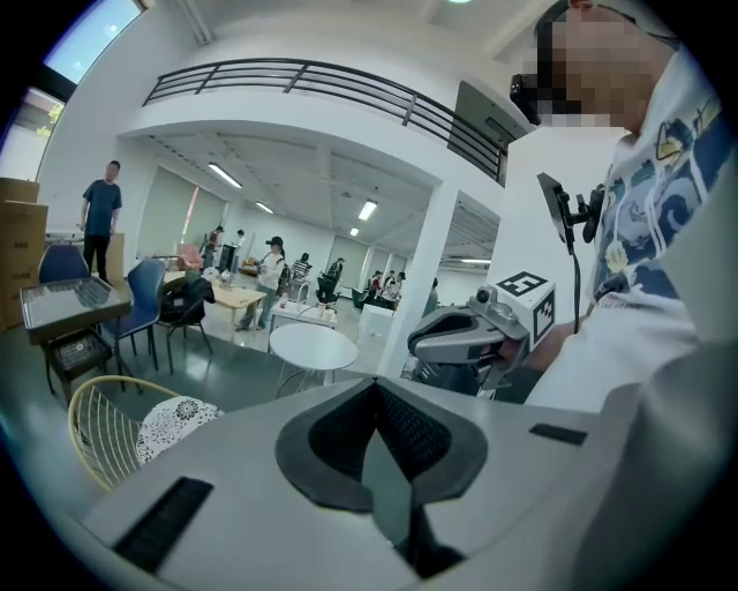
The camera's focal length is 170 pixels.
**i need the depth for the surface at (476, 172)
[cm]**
172.5 centimetres

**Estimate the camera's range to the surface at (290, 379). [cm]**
149.7 centimetres

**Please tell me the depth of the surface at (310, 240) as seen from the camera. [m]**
5.271 metres

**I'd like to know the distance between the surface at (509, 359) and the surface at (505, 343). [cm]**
3.0 centimetres

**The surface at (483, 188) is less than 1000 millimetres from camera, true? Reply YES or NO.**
NO

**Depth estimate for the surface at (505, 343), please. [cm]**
18.2 centimetres

